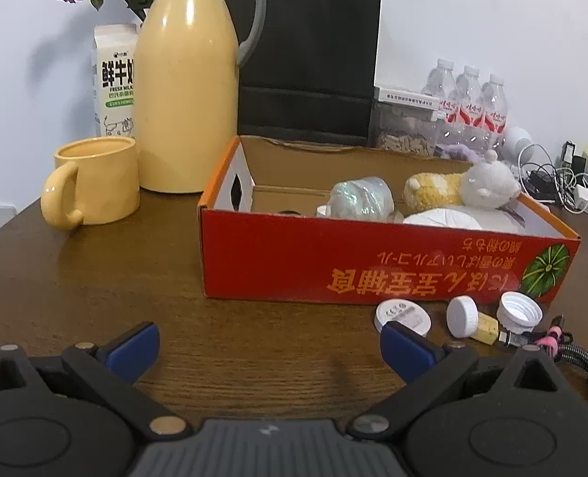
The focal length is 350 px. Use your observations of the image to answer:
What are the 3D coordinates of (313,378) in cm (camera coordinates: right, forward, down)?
(1.2, 18.8, 8.1)

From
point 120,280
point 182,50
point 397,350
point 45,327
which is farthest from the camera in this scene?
point 182,50

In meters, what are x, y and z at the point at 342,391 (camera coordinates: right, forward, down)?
(0.028, 0.182, 0.086)

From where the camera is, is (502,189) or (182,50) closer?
(502,189)

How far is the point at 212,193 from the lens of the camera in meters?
0.23

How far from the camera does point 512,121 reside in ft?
2.09

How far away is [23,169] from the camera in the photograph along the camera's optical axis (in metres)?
0.64

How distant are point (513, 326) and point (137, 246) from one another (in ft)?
1.09

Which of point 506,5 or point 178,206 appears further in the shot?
point 506,5

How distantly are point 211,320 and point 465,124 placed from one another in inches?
23.83

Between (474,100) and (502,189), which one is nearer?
(502,189)

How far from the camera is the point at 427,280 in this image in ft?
0.79

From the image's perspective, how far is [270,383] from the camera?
0.600ft

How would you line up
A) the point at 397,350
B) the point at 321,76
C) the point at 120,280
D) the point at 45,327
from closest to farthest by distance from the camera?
the point at 397,350, the point at 45,327, the point at 120,280, the point at 321,76

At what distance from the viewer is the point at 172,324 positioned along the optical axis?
0.22 meters

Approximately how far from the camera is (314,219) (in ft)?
0.69

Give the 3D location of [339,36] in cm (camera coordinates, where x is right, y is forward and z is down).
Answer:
(7.5, 46.8, -31.0)

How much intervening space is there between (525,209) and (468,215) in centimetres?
9.4

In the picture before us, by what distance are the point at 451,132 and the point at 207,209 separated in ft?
1.85

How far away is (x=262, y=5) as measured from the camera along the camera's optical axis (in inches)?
13.51

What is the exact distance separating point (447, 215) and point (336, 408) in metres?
0.22

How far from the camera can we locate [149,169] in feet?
1.30

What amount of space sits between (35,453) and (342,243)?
0.20 meters
